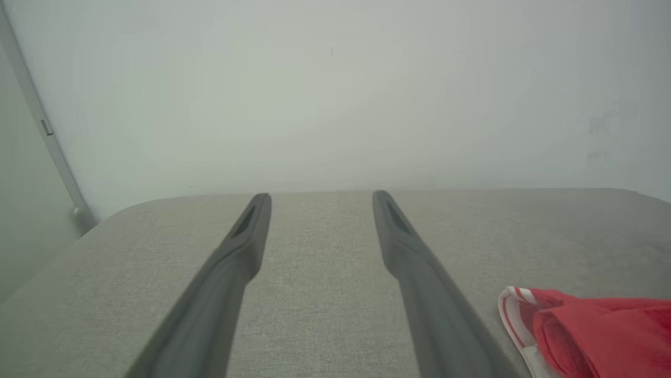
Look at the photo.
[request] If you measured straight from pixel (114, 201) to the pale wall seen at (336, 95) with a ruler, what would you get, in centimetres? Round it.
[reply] Approx. 66 cm
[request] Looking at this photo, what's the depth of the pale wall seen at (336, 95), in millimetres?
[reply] Approx. 580 mm
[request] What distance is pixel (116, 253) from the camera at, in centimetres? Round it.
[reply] Approx. 33 cm
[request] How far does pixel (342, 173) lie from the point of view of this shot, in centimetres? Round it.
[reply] Approx. 66 cm
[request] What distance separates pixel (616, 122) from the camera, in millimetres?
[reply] Approx. 658 mm
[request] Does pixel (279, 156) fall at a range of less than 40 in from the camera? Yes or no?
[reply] Yes
